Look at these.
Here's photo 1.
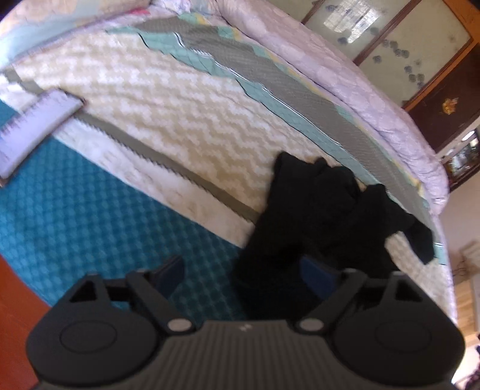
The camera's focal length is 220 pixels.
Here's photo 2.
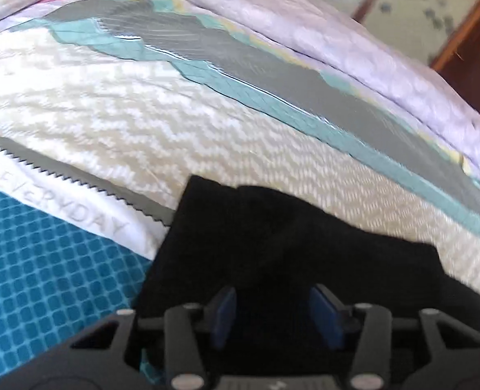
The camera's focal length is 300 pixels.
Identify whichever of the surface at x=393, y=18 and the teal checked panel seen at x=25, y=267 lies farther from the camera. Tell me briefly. The surface at x=393, y=18 is further.
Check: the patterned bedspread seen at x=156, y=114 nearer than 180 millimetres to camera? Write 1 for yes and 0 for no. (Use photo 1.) 0
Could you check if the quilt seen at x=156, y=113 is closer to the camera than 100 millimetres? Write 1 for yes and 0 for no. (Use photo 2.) 0
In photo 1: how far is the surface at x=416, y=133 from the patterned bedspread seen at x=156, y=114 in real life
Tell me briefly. Roughly 1383 millimetres in a straight line.
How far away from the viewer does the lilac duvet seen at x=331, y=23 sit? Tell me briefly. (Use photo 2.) 949 millimetres.
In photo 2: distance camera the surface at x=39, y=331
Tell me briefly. It's 146 millimetres away.
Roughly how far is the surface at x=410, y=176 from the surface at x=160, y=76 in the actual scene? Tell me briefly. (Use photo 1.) They're about 1032 millimetres apart.
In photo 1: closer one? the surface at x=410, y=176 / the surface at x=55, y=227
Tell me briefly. The surface at x=55, y=227 is closer to the camera.
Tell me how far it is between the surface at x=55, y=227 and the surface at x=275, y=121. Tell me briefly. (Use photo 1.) I get 393 millimetres.
